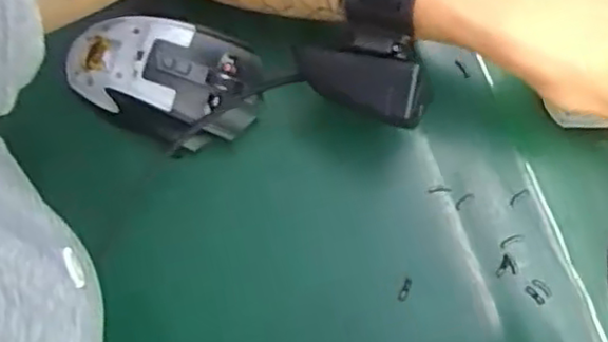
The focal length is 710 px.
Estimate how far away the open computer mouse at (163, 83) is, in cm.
41.9
